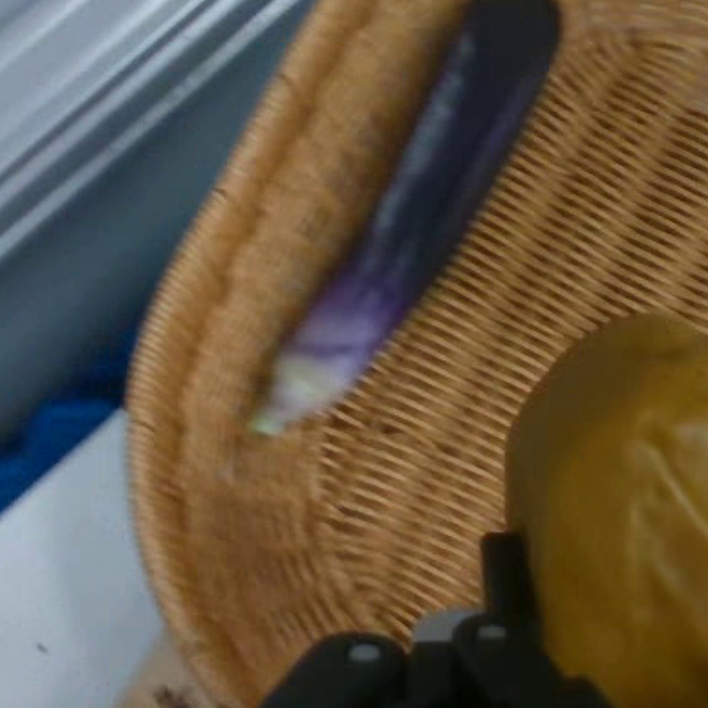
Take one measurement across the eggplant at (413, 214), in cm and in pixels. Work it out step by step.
Physical span: about 3.4 cm
Endpoints: (381, 197), (460, 240)
Span in pixels = sqrt((460 - 381)^2 + (240 - 197)^2) = 90 px
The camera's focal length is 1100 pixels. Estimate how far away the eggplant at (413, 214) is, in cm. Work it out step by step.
Distance = focal length * physical span / span in pixels = 1100 * 3.4 / 90 = 41.6 cm
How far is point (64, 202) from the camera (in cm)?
46.7
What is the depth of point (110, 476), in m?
0.418
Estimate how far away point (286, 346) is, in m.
0.403
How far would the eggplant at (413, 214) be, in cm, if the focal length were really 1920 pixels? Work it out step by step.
Distance = focal length * physical span / span in pixels = 1920 * 3.4 / 90 = 72.5 cm
